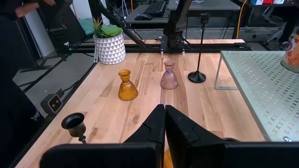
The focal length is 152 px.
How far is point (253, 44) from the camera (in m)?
2.742
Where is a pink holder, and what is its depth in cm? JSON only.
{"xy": [169, 76], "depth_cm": 54.9}
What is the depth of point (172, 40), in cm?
76.1
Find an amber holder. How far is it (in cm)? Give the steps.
Position in the image: (127, 86)
Endpoints: (128, 69), (128, 100)
Span in the image = 100 - 69 = 31 px
True span ≈ 10.6 cm
Distance = focal length * true span / span in the image = 152 * 10.6 / 31 = 52.0 cm
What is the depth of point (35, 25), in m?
2.720
